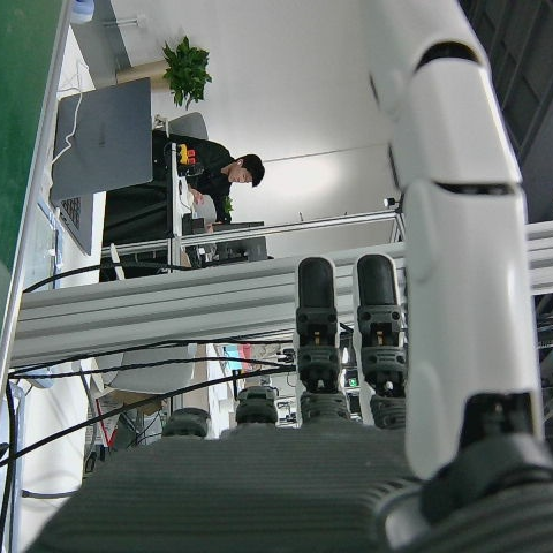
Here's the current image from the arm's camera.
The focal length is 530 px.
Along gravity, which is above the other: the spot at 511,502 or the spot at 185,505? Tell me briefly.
The spot at 511,502 is higher.
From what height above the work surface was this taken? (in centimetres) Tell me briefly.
The camera is at 14.1 centimetres.
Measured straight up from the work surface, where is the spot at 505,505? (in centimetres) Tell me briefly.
It's 17.4 centimetres up.
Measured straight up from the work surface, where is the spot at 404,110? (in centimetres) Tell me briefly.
It's 18.9 centimetres up.
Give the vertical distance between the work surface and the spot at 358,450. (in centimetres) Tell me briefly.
Its height is 16.5 centimetres.
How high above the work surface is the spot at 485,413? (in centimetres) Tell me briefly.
Its height is 17.9 centimetres.
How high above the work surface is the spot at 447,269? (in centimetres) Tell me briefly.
It's 17.8 centimetres up.
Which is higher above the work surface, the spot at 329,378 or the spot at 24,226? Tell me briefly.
The spot at 329,378 is higher.
